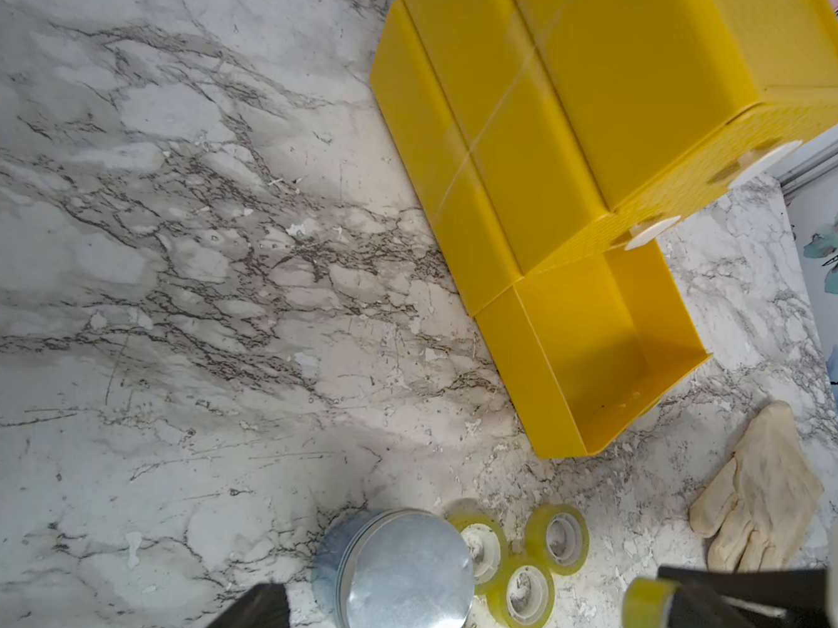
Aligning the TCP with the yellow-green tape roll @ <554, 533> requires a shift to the right.
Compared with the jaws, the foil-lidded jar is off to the left.
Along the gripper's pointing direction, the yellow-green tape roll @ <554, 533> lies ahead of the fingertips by 18cm.
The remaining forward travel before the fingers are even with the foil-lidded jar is 6cm.
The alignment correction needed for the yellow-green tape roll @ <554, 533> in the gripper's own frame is 6cm right and 17cm down.
